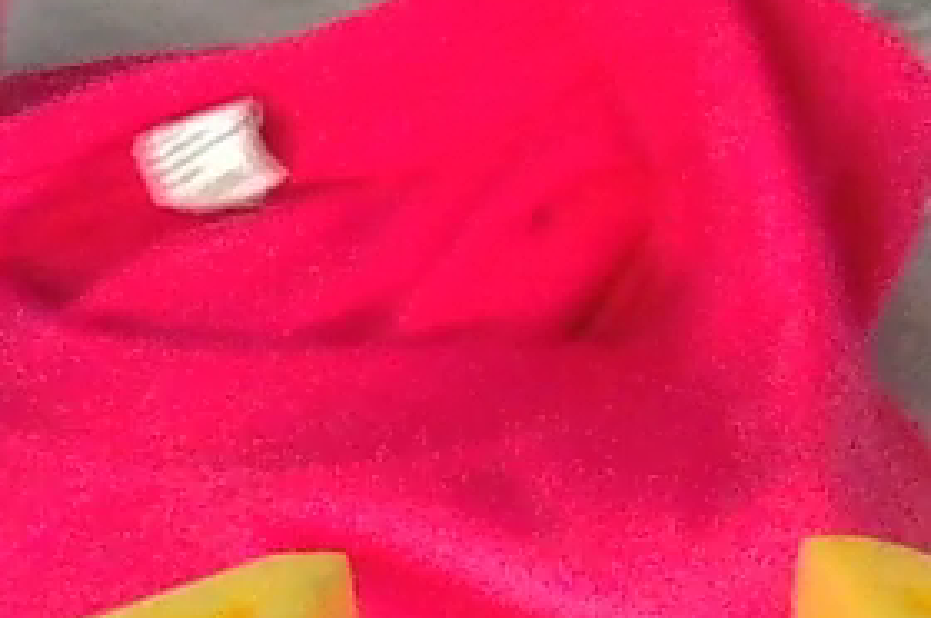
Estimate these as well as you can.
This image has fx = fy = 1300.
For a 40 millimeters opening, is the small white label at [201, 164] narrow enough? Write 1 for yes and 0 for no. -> 1
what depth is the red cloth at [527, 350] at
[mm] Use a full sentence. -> Seen from the camera, the red cloth at [527, 350] lies at a depth of 203 millimeters.
